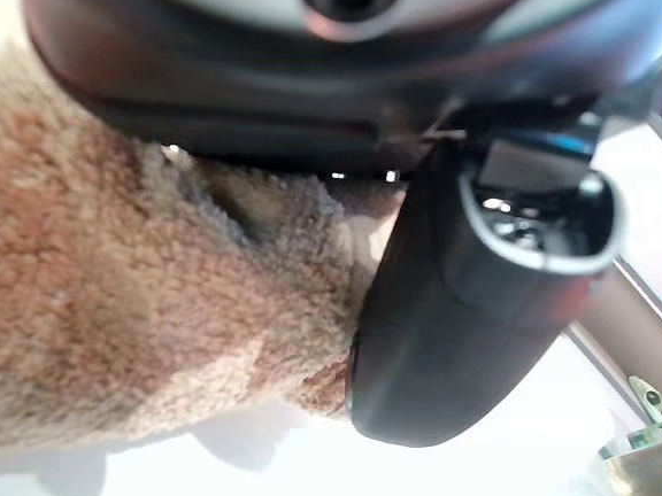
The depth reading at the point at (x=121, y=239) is 7 centimeters.
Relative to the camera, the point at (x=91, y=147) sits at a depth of 6 centimeters.
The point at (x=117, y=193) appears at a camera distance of 7 centimeters.
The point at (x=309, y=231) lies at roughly 8 centimeters from the camera.
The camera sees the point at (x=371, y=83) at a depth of 5 centimeters.
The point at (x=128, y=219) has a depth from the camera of 7 centimeters.
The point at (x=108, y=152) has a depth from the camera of 6 centimeters.
